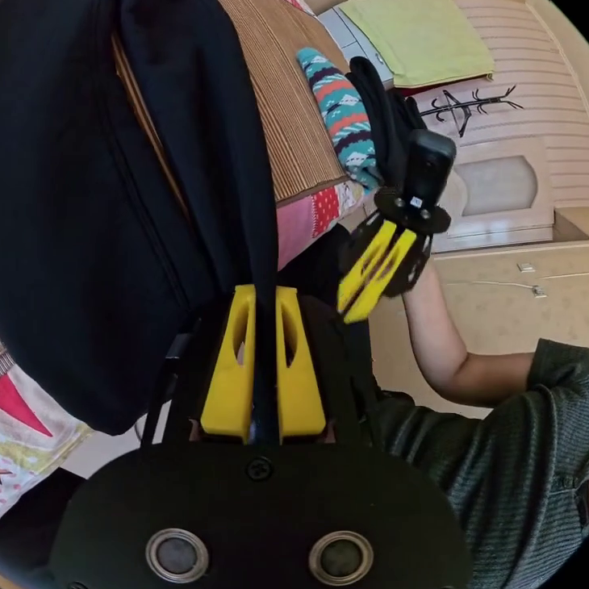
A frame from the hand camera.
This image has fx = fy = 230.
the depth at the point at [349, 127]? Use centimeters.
45.6
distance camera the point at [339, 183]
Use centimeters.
49.1
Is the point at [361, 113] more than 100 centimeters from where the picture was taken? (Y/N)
N
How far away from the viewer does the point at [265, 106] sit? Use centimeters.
30.8
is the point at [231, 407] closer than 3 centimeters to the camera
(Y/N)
N
